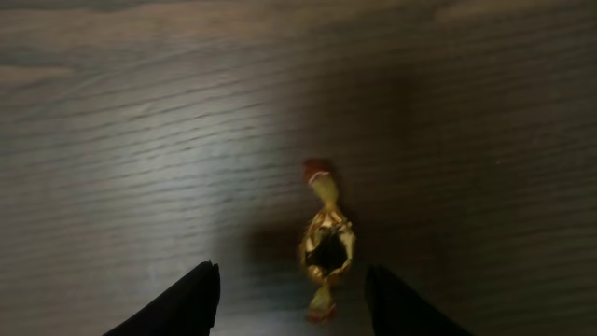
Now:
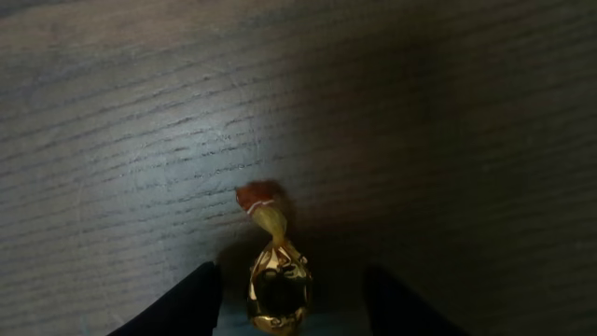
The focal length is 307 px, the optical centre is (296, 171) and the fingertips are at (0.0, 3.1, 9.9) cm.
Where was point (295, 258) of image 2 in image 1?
[344, 221]
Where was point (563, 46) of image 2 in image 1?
[565, 69]
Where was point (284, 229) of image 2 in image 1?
[336, 198]
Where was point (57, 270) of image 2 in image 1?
[134, 222]
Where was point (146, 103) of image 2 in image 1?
[226, 87]
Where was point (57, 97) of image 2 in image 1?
[152, 77]
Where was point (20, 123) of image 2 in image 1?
[121, 96]
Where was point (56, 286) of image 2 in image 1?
[132, 236]
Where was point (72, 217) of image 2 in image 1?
[153, 178]
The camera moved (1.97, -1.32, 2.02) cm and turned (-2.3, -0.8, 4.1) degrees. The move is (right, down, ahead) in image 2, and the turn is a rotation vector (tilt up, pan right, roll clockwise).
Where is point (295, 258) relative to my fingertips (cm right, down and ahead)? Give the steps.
In image 1: (344, 221)
Lens distortion: small
Corrected for the turn = (344, 221) rotated by (2.3, 0.8, -4.1) degrees = (351, 205)
Parallax in x = 351 − 295 = 56 px
Pixels from centre = 351 − 296 = 55 px
Depth = (focal length × move right − pixels from centre × move ahead) / parallax = (307 × 1.97 − 55 × 2.02) / 56 = (604.79 − 111.1) / 56 = 493.69 / 56 = 8.8 cm
Right of the camera = (x − centre x) × depth / focal length = (295 − 296) × 8.8 / 307 = 0.0 cm
Down from the camera = (y − centre y) × depth / focal length = (258 − 171) × 8.8 / 307 = 2.5 cm
From the fingertips = (right, down, depth) − fingertips = (0.0, 2.5, 8.8) − (0.0, 3.1, 9.9) = (0.0, -0.6, -1.1) cm
If I closed now, would that point be between the fingertips? yes
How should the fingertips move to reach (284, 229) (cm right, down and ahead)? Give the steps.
In image 1: (336, 198)
Lens distortion: small
Corrected for the turn = (336, 198) rotated by (2.3, 0.8, -4.1) degrees = (342, 183)
Parallax in x = 342 − 284 = 58 px
Pixels from centre = 342 − 296 = 46 px
Depth = (focal length × move right − pixels from centre × move ahead) / parallax = (307 × 1.97 − 46 × 2.02) / 58 = (604.79 − 92.92) / 58 = 511.87 / 58 = 8.8 cm
Right of the camera = (x − centre x) × depth / focal length = (284 − 296) × 8.8 / 307 = -0.3 cm
Down from the camera = (y − centre y) × depth / focal length = (229 − 171) × 8.8 / 307 = 1.7 cm
From the fingertips = (right, down, depth) − fingertips = (-0.3, 1.7, 8.8) − (0.0, 3.1, 9.9) = (-0.3, -1.4, -1.1) cm
If I closed now, would that point be between the fingertips? maybe
